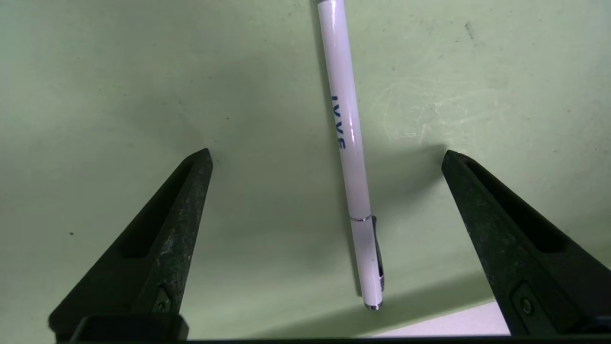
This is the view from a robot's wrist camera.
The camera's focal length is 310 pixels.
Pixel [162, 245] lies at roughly 0.076 m from the camera.
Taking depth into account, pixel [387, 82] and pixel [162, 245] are 0.090 m apart.
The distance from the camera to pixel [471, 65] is 0.111 m.
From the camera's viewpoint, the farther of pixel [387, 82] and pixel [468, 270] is pixel [468, 270].
